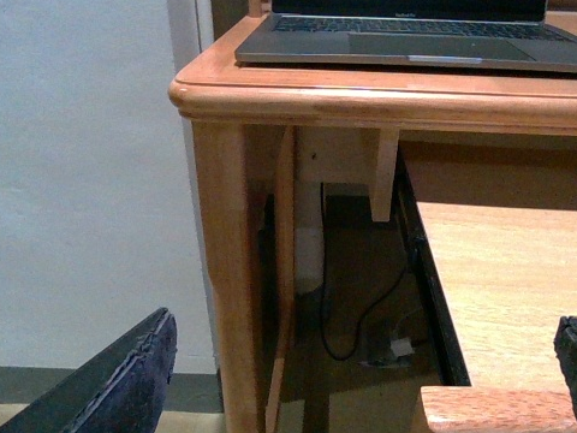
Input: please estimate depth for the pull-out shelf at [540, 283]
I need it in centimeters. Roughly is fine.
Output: Approximately 26 cm.
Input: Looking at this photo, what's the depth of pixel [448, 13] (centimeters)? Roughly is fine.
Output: Its depth is about 52 cm.
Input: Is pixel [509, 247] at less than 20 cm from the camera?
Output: nope
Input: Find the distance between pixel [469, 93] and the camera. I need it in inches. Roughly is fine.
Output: Roughly 12 in from the viewpoint.
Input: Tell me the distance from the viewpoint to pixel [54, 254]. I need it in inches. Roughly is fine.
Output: Somewhere near 30 in.
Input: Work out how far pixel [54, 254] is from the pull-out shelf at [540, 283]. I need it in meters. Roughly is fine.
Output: approx 0.71 m
